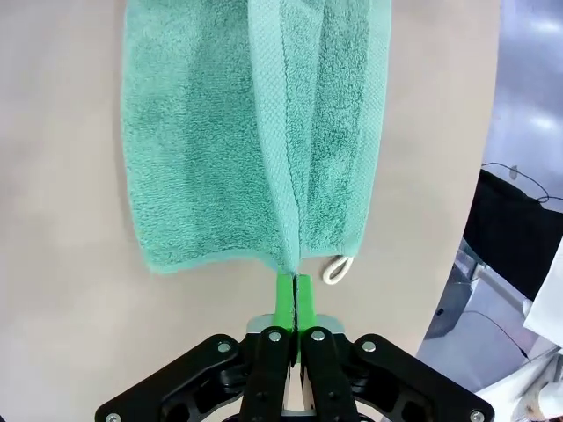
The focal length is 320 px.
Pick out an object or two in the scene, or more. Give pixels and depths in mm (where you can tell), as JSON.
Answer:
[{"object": "small white loop tag", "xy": [334, 271], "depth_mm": 270}, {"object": "towel", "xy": [254, 131]}]

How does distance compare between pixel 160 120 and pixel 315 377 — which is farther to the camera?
pixel 160 120

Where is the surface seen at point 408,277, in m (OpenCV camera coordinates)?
(0.124, 0.059, 0.292)

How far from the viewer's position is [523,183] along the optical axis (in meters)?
1.481

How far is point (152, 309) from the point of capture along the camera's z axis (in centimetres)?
24.3

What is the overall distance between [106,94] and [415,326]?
14.54 inches

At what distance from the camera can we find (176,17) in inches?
6.45

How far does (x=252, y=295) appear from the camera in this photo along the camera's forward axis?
0.258 metres

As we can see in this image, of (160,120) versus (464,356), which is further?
(464,356)

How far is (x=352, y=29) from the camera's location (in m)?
0.191

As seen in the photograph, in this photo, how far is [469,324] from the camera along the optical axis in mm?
1812

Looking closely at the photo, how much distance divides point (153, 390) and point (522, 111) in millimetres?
1904

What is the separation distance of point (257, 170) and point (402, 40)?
0.149 metres

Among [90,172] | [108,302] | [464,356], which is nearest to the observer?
[90,172]

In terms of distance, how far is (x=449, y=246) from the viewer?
0.291 m

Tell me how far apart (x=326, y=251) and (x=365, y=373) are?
15.9 centimetres

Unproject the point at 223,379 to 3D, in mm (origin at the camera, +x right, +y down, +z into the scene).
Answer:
(-19, 54, 95)

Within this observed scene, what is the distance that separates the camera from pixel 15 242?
0.193 meters
